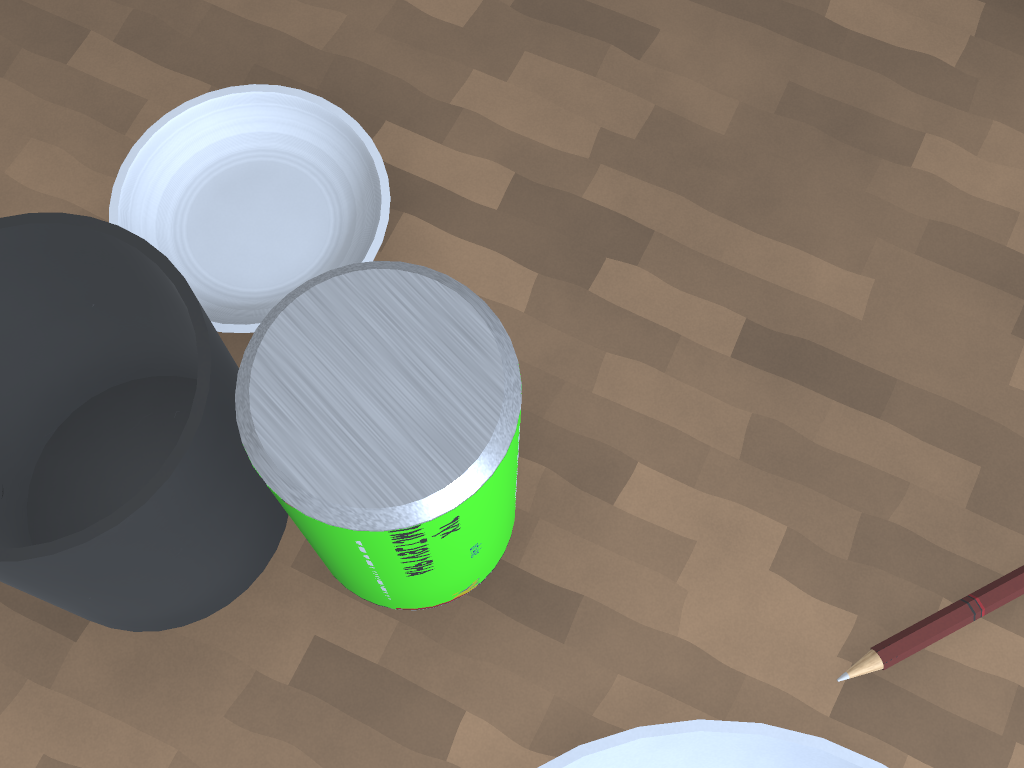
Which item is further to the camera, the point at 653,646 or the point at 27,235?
the point at 653,646

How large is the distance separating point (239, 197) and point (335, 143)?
3.9cm

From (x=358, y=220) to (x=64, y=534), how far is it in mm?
142

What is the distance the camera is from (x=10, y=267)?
0.30 m

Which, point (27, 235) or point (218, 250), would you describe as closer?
point (27, 235)

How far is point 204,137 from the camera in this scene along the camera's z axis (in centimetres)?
41.3

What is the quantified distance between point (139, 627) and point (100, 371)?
8.3cm

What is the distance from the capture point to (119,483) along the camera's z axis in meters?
0.38

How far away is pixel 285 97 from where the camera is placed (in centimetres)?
41.0

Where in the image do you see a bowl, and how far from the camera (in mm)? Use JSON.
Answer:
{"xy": [254, 196], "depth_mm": 412}

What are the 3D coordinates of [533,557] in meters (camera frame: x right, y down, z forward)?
(0.007, 0.056, 0.373)

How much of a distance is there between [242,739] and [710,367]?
0.635 feet

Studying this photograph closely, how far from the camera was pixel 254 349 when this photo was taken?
267 millimetres

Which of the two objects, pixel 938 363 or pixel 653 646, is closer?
pixel 653 646

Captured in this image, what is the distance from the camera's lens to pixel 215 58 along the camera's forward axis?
436mm

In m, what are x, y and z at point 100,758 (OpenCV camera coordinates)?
(-0.125, 0.114, 0.351)

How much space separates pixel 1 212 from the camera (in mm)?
413

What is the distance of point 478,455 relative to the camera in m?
0.26
